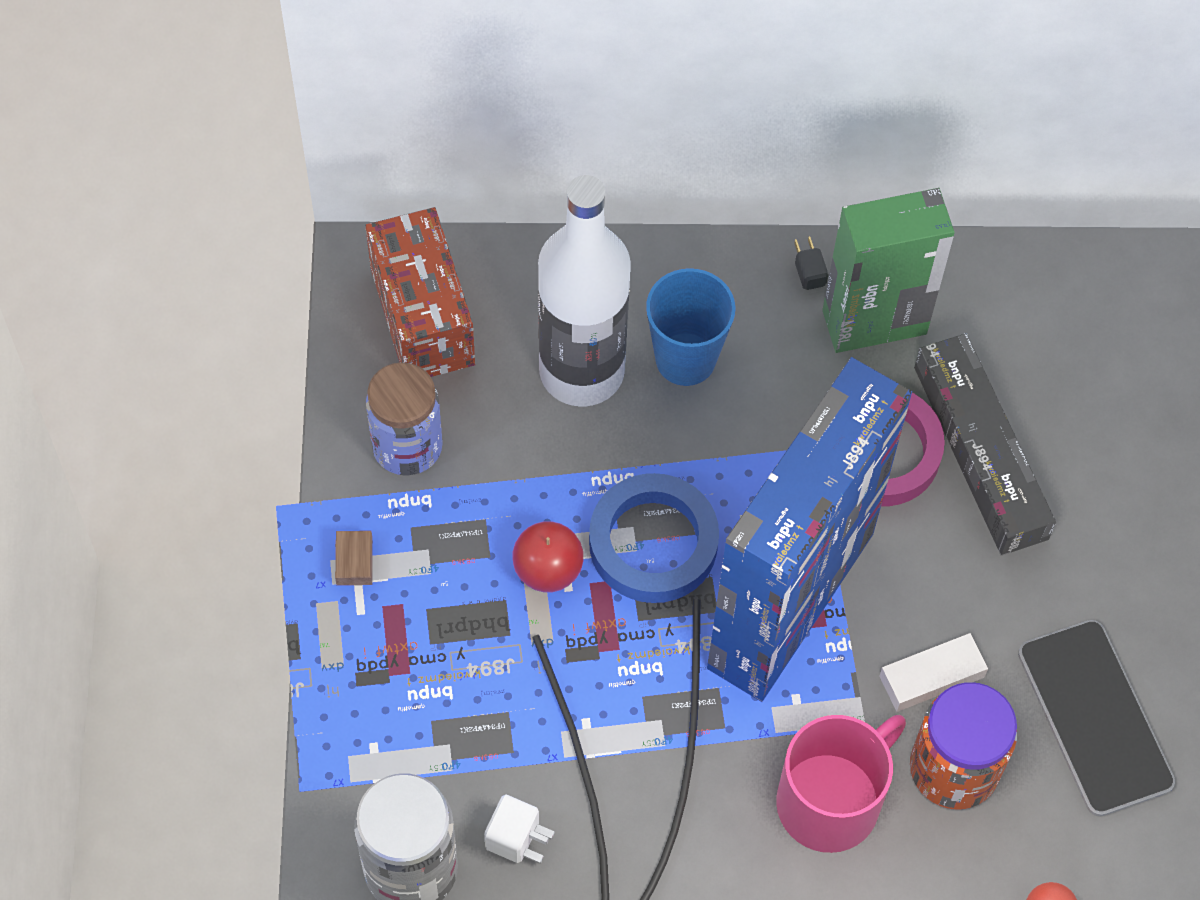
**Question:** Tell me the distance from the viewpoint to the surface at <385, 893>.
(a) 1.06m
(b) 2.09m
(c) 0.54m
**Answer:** b

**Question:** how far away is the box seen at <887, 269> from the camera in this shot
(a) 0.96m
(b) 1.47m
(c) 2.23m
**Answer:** c

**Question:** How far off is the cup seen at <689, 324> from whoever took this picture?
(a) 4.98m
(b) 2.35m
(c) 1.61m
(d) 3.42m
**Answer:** b

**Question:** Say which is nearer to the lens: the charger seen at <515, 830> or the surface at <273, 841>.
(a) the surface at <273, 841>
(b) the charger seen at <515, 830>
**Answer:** b

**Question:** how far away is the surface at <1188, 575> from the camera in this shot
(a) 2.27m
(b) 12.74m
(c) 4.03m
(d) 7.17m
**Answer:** a

